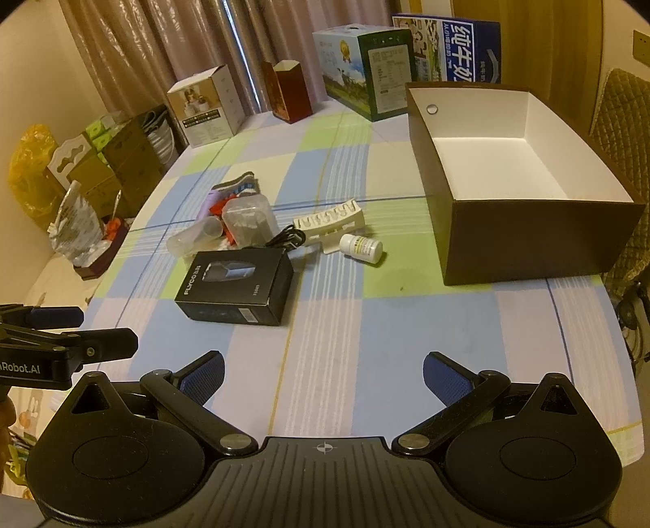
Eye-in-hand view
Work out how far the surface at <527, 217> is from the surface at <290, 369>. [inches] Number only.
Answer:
10.6
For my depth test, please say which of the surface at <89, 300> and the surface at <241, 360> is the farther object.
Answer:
surface at <89, 300>
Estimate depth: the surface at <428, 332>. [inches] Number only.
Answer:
11.3
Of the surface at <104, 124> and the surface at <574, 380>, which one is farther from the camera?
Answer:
surface at <104, 124>
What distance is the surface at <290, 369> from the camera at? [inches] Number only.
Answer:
11.6
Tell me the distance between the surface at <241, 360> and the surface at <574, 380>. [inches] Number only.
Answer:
13.8
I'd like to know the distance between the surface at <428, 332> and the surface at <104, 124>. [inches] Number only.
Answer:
63.1
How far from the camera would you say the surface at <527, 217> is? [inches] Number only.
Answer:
8.8
